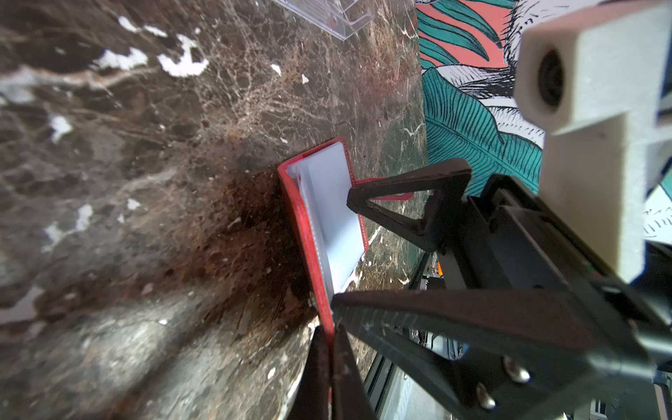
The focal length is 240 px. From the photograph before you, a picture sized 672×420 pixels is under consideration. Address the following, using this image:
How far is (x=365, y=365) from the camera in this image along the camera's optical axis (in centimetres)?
23.1

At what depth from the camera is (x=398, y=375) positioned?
297mm

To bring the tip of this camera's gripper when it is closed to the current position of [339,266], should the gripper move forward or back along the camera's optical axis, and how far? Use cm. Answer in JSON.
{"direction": "forward", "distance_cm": 8.7}

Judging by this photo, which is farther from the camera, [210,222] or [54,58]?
[210,222]

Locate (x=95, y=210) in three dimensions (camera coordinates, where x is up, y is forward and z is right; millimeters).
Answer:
(-2, 73, -73)

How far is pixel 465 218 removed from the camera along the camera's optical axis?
15.6cm

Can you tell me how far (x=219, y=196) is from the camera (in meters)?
0.107

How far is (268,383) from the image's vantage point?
12.7 centimetres

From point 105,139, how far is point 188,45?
50mm

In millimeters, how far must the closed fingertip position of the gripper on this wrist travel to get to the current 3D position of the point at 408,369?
38

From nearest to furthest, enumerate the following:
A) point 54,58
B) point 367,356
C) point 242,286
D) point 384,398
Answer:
point 54,58 < point 242,286 < point 367,356 < point 384,398

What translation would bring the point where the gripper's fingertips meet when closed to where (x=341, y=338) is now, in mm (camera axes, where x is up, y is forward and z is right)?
(6, -11, 5)

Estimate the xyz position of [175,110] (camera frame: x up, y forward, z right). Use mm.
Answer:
(34, 94, -61)

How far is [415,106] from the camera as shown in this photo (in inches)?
18.39

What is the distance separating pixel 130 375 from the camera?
0.079 m

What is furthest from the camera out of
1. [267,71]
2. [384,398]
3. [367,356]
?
[384,398]

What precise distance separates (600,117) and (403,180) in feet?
0.286

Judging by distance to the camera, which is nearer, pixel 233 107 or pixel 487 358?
pixel 487 358

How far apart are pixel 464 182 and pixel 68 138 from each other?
18.0cm

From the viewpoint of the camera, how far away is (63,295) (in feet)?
0.220

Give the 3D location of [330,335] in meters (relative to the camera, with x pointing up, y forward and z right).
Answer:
(-0.045, 0.085, 0.000)

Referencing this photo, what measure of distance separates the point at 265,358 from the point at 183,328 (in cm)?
5.1

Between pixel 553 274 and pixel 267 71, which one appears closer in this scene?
pixel 553 274

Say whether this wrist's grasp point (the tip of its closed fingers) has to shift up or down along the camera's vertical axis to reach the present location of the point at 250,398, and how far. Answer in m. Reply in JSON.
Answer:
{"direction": "down", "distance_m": 0.041}

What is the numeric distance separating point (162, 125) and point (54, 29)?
33mm

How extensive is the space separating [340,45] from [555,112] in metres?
0.179

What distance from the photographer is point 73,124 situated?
7.0 centimetres
